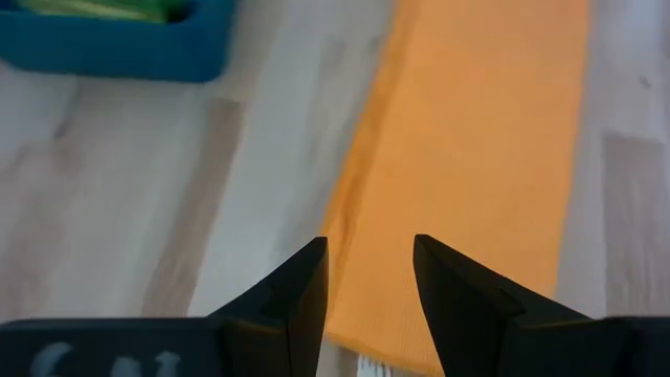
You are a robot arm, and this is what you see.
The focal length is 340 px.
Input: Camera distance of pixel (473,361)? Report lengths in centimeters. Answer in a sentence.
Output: Relative to the camera, pixel (473,361) sits at a depth of 6.8 cm.
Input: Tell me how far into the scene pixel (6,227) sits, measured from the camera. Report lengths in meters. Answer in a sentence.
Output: The estimated depth of pixel (6,227) from the camera is 0.223 m.
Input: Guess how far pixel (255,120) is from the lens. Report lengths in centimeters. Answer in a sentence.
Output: Measured from the camera, pixel (255,120) is 24.8 cm away.
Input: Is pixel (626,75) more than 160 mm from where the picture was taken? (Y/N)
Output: Y.
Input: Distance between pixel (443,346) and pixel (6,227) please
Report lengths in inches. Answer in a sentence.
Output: The distance from pixel (443,346) to pixel (6,227) is 11.1 in.
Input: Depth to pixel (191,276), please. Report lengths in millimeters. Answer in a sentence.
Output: The range from the camera to pixel (191,276) is 216 mm.
